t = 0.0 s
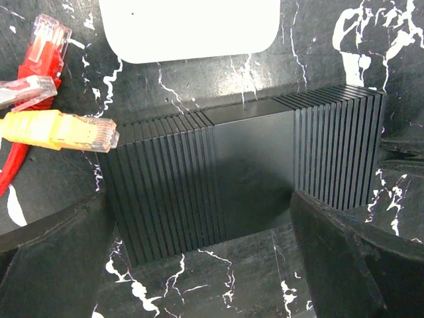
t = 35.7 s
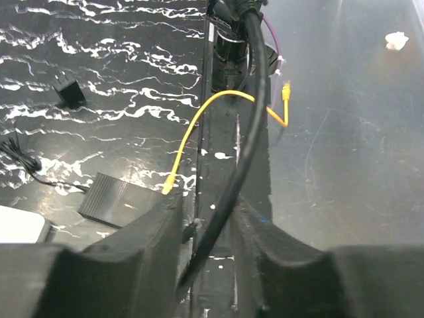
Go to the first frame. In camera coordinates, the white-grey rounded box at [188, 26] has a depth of 0.109 m.
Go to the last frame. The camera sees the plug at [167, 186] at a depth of 0.442 m.
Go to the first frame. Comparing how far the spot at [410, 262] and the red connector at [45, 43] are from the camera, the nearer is the spot at [410, 262].
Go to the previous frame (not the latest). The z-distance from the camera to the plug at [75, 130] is 0.109 m.
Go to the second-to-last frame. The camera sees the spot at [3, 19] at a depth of 0.112 m.
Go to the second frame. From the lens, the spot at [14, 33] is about 0.560 m away.
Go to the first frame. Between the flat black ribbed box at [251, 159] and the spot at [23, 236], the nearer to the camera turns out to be the spot at [23, 236].
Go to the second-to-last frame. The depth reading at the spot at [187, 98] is 0.143 m.
